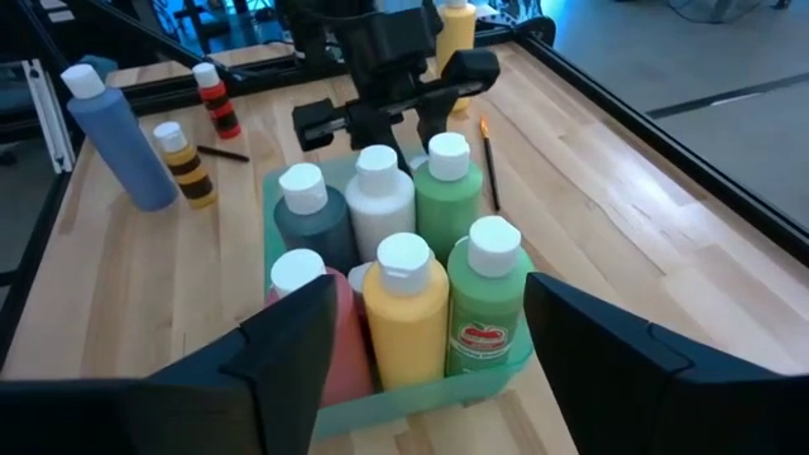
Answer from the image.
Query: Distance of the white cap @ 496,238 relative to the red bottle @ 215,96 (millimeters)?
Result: Somewhere around 465 mm.
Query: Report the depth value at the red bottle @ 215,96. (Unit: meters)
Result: It's about 0.534 m away.
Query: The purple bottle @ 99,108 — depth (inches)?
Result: I'd estimate 15.4 in.
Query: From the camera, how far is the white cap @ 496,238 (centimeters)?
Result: About 21.7 cm.
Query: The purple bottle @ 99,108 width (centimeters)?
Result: My estimate is 4.9 cm.
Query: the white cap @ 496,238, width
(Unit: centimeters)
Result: About 2.5 cm, judging by the image.
